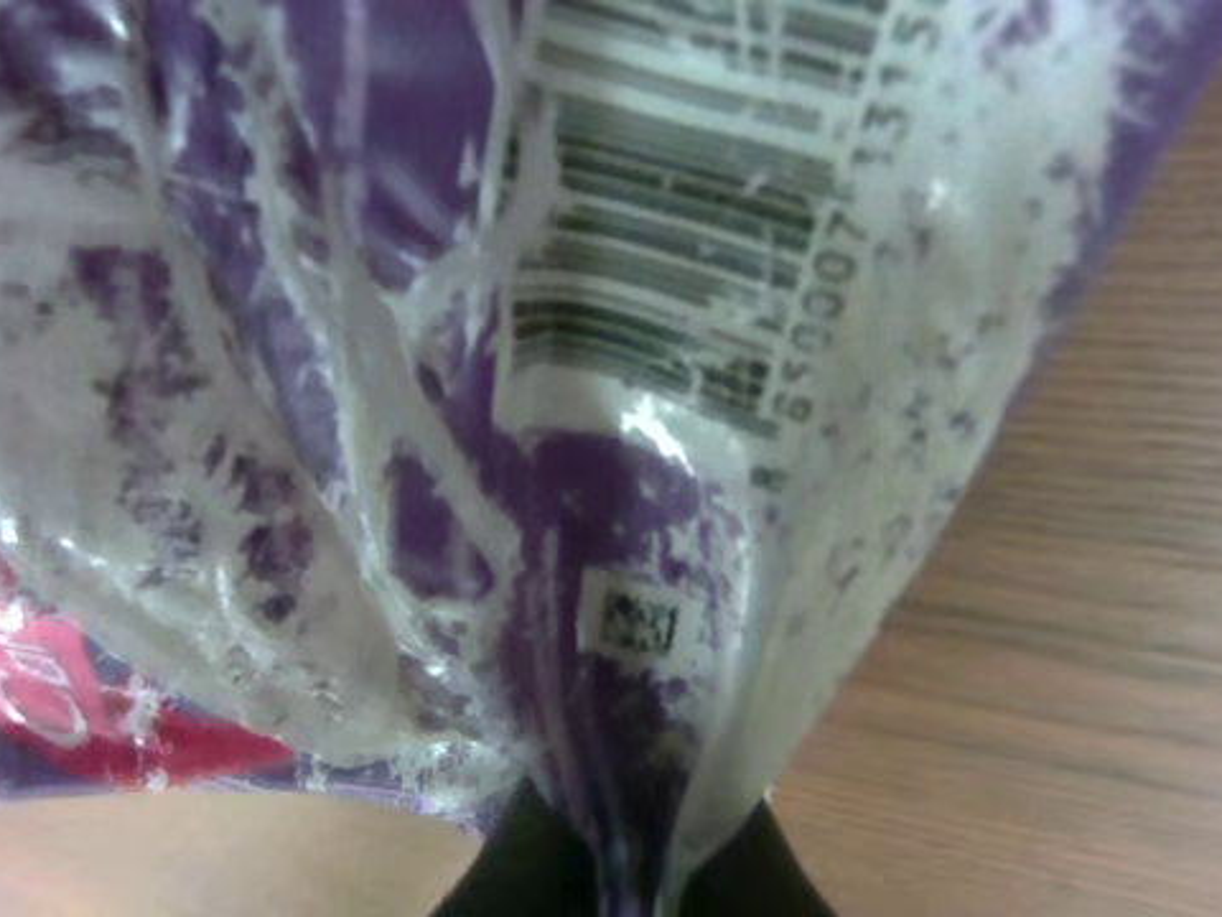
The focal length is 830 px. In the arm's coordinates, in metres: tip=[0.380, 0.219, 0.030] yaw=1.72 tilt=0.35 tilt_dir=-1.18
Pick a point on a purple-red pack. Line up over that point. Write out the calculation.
Purple-red pack: pixel (563, 220)
Going straight down, the gripper lands at: (713, 576)
Offset right in the image ≈ -0.017 m
Offset up in the image ≈ 0.053 m
Image right, in the arm's axes = (cos(yaw), sin(yaw)) = (cos(1.72), sin(1.72)) = (-0.149, 0.989)
Image up, in the arm's axes = (-sin(yaw), cos(yaw)) = (-0.989, -0.149)
Move = offset right × image right + offset up × image up = -0.017 × (-0.149, 0.989) + 0.053 × (-0.989, -0.149) = (-0.050, -0.025) m
New position = tip + move = (0.380, 0.219) + (-0.050, -0.025) = (0.330, 0.194) m
Distance to move = √((-0.050)² + (-0.025)²) = 0.056 m
Lined up already (within 0.02 m)? 0.056 ≥ 0.02, so no
